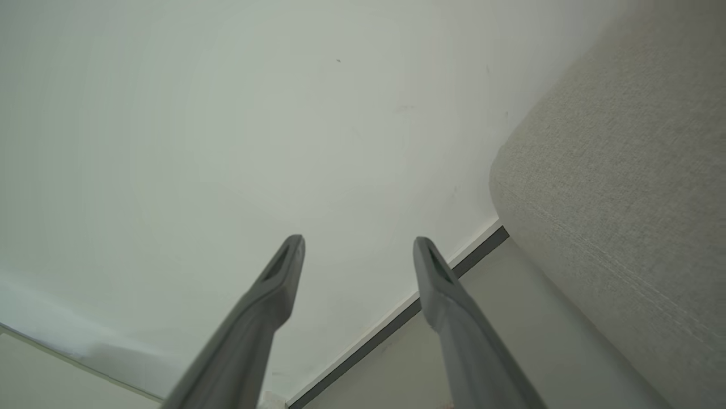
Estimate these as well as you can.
Query: How far is pixel column 67, row 201 from me, looking through this camera?
Result: Approx. 25.3 inches.
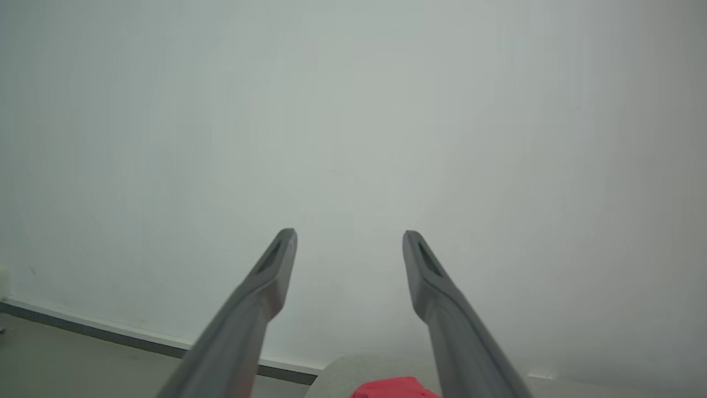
Query: How far is pixel column 504, row 53 from me, looking through this camera?
Result: Approx. 19.7 inches.
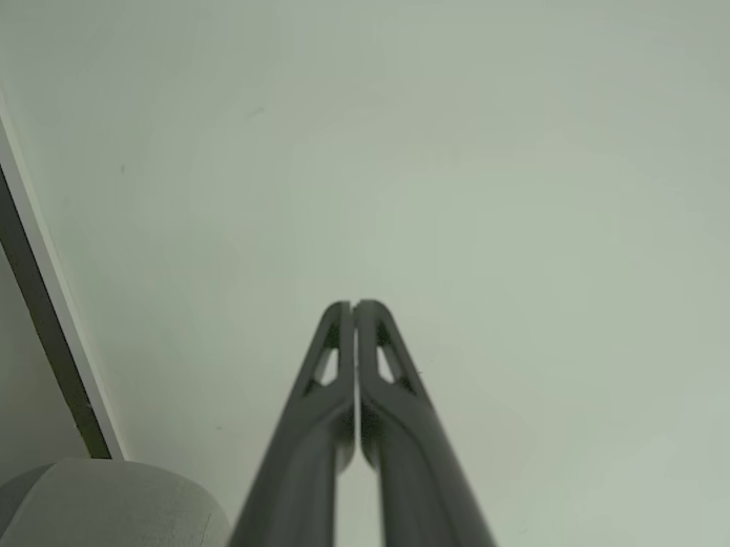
Query: How far is pixel column 241, row 164 from me, looking through this camera?
Result: Approx. 24.9 inches.
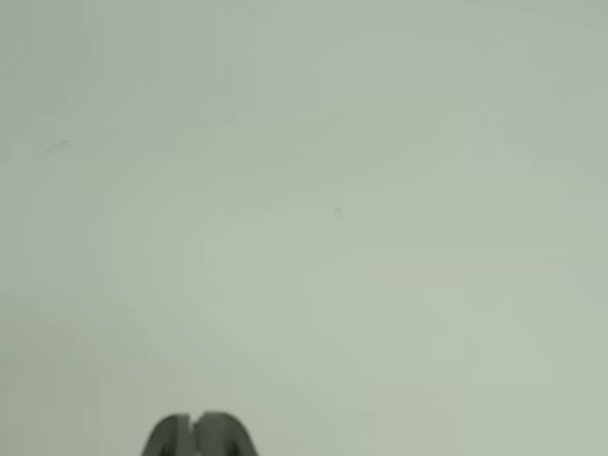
Query: How far is pixel column 265, row 129 from me, looking through this camera?
Result: Approx. 24.4 inches.
